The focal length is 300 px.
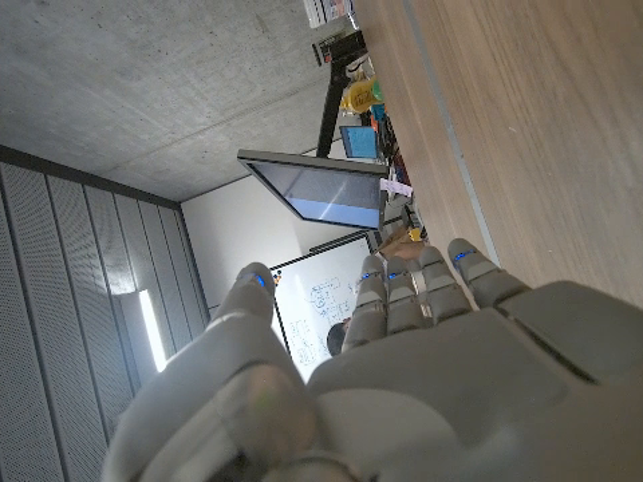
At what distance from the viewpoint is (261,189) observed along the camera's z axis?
2515mm

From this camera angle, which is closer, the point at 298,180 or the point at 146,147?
the point at 298,180

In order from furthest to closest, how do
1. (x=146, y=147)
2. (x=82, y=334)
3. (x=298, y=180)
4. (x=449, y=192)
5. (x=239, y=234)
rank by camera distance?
(x=239, y=234), (x=146, y=147), (x=82, y=334), (x=298, y=180), (x=449, y=192)

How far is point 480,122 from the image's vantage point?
24.9cm

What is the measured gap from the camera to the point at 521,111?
7.64 inches

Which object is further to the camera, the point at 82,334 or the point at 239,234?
the point at 239,234

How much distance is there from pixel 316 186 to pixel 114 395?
4.945ft

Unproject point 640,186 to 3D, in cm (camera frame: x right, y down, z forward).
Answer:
(14.0, -2.2, 12.6)

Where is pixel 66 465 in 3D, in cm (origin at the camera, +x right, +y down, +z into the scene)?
(-105.5, 85.7, 123.2)

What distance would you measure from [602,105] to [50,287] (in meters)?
1.90

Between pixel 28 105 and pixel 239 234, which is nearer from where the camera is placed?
pixel 28 105

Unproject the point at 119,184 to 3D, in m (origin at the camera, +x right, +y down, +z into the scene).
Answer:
(-1.329, -0.341, 2.036)

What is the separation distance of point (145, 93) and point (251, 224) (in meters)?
1.22

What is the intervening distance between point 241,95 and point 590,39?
1.69 m

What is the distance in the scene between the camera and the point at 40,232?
1.46 m

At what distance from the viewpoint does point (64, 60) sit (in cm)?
114.8

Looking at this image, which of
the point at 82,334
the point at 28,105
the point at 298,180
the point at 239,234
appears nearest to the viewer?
the point at 298,180

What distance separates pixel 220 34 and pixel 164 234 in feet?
4.88

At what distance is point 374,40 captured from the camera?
21.07 inches

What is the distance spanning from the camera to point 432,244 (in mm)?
548

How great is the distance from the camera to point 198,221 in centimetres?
256.3

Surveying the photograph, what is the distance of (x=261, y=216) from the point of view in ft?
8.18

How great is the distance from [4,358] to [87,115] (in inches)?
38.75
